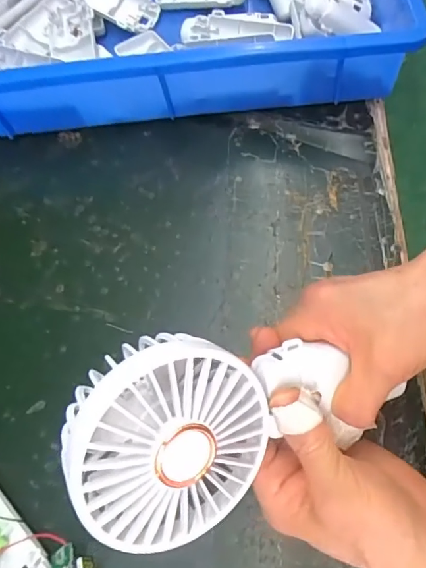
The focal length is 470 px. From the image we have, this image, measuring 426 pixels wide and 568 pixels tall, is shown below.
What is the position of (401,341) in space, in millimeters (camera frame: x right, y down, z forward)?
(90, 27, 219)

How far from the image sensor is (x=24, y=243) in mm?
405

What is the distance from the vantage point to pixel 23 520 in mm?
316

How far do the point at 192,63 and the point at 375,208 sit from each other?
7.30 inches

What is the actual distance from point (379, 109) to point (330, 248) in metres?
0.155

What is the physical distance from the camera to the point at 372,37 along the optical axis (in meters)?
0.339

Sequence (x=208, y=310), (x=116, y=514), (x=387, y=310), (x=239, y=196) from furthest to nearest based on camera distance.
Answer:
(x=239, y=196)
(x=208, y=310)
(x=387, y=310)
(x=116, y=514)

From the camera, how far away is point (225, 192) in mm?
401

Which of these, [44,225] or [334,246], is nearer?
[334,246]

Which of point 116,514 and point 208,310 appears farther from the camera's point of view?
point 208,310

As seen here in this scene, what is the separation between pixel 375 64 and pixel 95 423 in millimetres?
340

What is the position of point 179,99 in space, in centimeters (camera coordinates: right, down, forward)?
(-2.8, -16.1, 40.6)

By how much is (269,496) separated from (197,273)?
18.0cm

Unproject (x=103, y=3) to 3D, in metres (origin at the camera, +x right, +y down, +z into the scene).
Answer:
(-0.111, -0.289, 0.481)

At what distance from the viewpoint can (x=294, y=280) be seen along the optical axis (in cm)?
35.8

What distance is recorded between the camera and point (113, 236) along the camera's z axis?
15.46 inches

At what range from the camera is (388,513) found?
8.28 inches

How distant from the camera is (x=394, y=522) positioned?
0.210m

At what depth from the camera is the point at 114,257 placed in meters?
0.388

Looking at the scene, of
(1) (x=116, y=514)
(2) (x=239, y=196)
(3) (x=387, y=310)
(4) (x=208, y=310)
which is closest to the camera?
(1) (x=116, y=514)

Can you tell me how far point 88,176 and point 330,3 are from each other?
255 millimetres

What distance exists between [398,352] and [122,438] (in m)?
0.128

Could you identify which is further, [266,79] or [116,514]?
[266,79]
